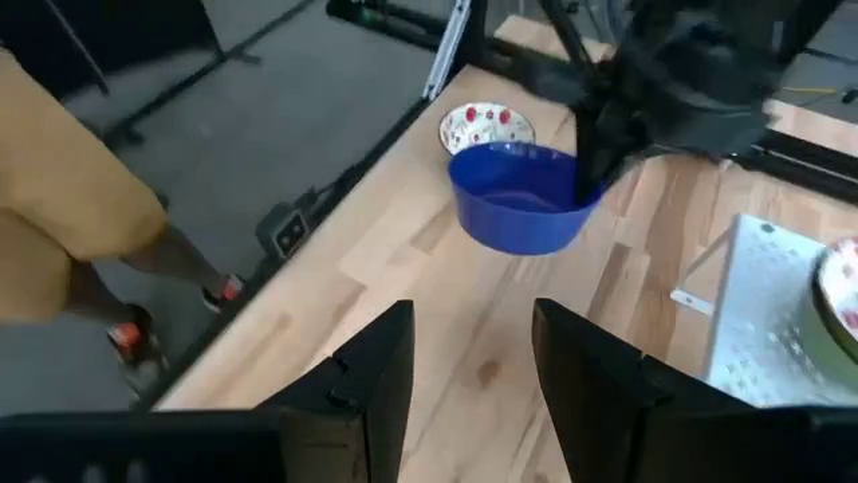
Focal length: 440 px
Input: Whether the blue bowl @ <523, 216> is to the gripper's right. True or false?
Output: true
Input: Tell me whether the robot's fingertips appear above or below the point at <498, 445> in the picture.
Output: above
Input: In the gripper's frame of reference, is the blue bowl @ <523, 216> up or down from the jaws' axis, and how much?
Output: down: 2.6 centimeters
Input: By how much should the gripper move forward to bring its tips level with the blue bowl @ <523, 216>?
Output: approx. 16.9 centimeters
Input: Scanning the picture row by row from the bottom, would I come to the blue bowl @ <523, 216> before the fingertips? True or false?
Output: false
